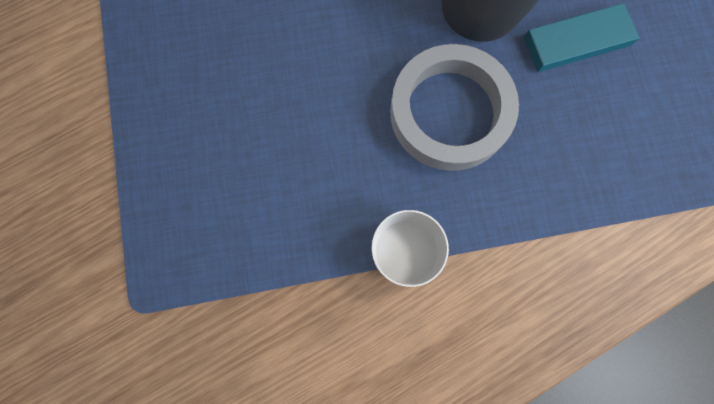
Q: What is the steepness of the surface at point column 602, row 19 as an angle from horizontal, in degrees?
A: 0°
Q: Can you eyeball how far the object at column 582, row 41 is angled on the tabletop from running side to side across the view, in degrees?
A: 17°
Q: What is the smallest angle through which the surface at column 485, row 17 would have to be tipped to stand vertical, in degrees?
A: 5°
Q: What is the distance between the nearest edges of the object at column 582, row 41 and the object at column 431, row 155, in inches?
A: 1.4 inches
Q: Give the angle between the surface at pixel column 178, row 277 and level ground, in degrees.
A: 0°
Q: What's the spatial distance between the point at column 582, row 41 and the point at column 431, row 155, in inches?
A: 6.8 inches
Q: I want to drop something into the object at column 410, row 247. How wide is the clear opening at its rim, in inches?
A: 2.2 inches
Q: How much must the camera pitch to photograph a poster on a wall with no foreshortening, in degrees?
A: 79°
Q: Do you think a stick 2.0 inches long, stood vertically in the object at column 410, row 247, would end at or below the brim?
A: nope
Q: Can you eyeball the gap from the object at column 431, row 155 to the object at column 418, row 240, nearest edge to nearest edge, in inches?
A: 1.9 inches
